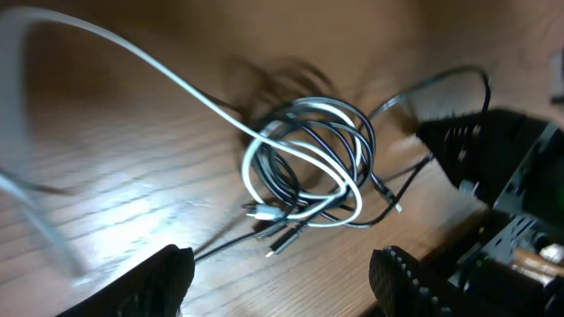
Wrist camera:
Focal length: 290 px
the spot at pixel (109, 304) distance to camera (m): 0.059
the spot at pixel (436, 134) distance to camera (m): 0.242
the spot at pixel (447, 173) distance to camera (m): 0.225
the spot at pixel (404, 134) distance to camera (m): 0.272
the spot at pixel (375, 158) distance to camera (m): 0.259
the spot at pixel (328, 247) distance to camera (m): 0.254
